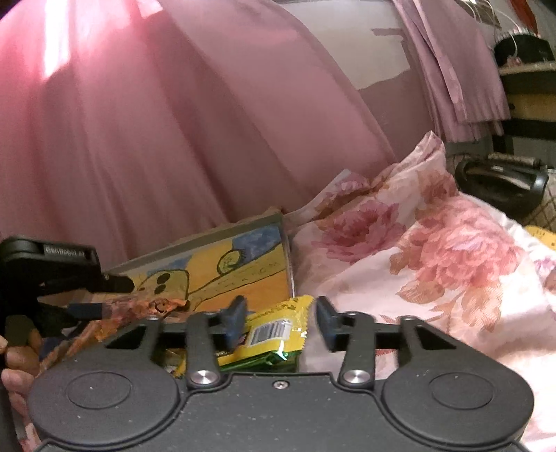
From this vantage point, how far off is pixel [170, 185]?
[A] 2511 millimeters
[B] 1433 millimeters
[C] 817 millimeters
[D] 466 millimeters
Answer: [D]
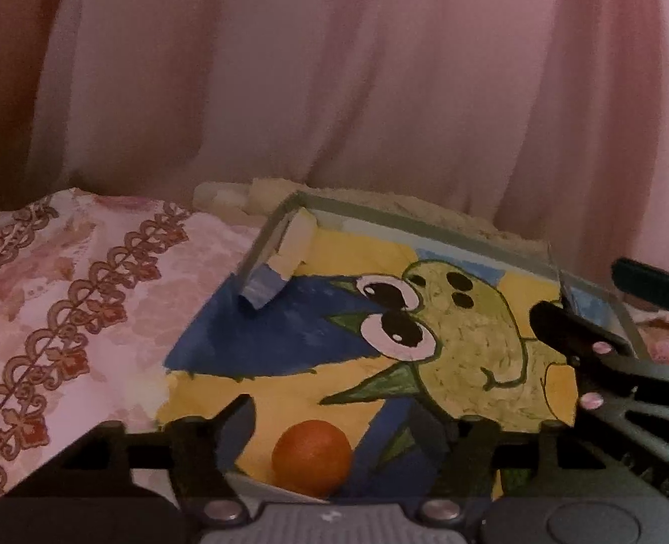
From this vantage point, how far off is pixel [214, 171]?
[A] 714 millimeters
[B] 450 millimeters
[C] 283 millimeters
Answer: [B]
